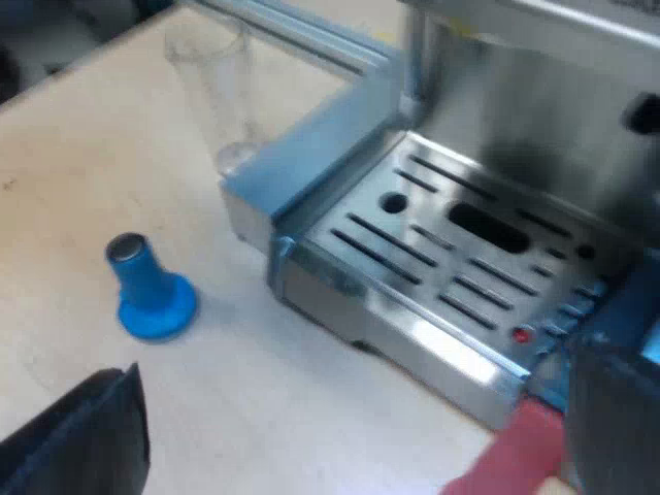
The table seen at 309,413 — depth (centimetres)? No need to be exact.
approximately 37 centimetres
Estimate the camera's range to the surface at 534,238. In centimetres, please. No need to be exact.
approximately 37 centimetres
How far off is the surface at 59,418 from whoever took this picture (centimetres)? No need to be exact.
approximately 8 centimetres
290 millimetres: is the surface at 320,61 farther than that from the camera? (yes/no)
yes
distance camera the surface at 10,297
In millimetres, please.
approximately 444 millimetres
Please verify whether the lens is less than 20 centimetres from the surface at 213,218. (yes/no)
no
